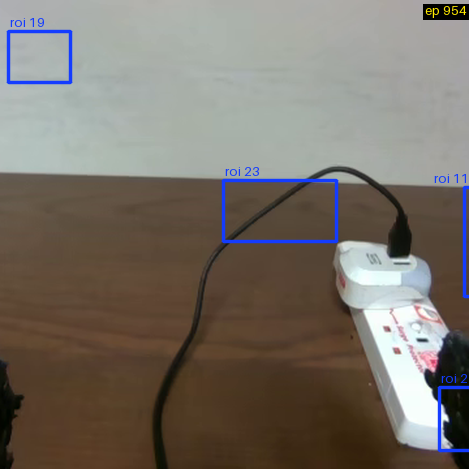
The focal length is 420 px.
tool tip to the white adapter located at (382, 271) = 26.7 centimetres
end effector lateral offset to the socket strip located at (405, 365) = 13.0 centimetres to the right
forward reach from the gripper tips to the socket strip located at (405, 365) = 14.7 centimetres
